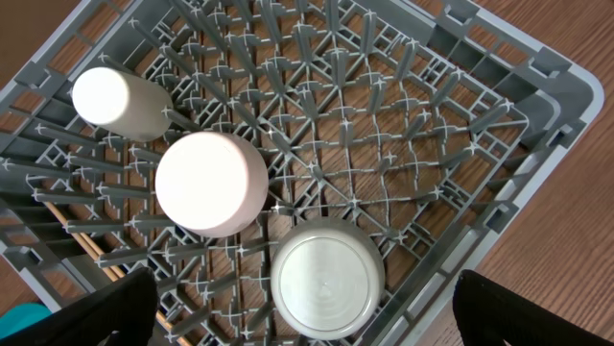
I'm aiming for the small white cup at column 120, row 101: left or right from here? Answer in a sentence.
The side of the gripper that the small white cup at column 120, row 101 is on is the left.
How far forward must the end effector still travel before its fingertips draw level with the small white cup at column 120, row 101? Report lengths in cm. Answer in a sentence.
Counting only the direction the gripper points, the small white cup at column 120, row 101 is ahead of the jaw tips by 23.1 cm.
how far is the small white cup at column 120, row 101 off the gripper line vertically in the hand cam
Report lengths in cm. Answer in a sentence.
In the wrist camera image, the vertical offset of the small white cup at column 120, row 101 from the gripper's pointing line is 0.8 cm up.
